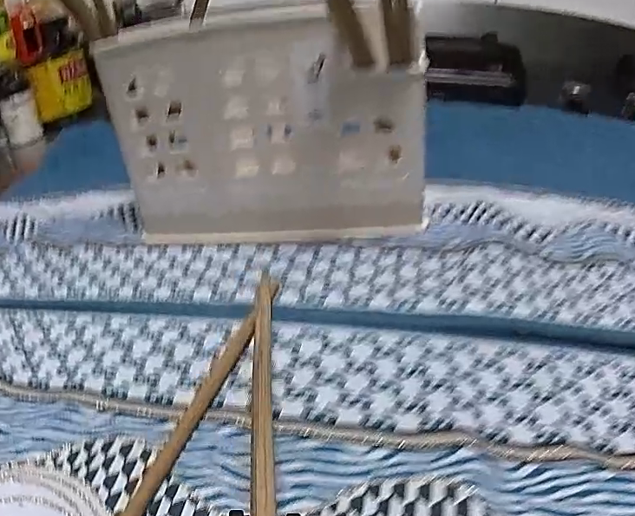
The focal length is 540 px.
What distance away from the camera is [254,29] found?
27.2 cm

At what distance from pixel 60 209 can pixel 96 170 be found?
0.264 ft

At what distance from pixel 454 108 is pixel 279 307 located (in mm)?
330

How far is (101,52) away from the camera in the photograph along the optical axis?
28.7cm

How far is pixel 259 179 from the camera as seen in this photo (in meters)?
0.32

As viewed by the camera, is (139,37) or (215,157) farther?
(215,157)

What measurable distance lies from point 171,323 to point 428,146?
0.28m

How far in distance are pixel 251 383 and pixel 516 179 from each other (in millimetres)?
281

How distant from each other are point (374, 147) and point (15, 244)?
291 millimetres

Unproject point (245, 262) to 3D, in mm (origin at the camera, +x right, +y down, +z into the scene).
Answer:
(-43, 2, 322)

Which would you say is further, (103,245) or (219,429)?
(103,245)

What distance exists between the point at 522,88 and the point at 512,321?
2.117 feet

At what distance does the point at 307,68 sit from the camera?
0.28m

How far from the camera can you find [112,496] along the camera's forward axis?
18.7 centimetres

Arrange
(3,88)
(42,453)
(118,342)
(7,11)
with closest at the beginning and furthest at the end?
(42,453), (118,342), (3,88), (7,11)

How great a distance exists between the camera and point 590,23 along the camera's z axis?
0.95 meters

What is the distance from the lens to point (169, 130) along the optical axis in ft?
1.02

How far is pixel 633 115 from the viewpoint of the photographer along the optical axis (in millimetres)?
690

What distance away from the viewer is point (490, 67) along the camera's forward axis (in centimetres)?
79.8

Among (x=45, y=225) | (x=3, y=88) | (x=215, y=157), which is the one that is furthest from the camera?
(x=3, y=88)

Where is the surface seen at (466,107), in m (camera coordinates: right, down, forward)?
(0.149, -0.157, 0.511)

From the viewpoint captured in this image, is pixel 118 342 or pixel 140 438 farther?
pixel 118 342

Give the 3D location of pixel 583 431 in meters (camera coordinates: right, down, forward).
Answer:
(0.116, 0.067, 0.200)
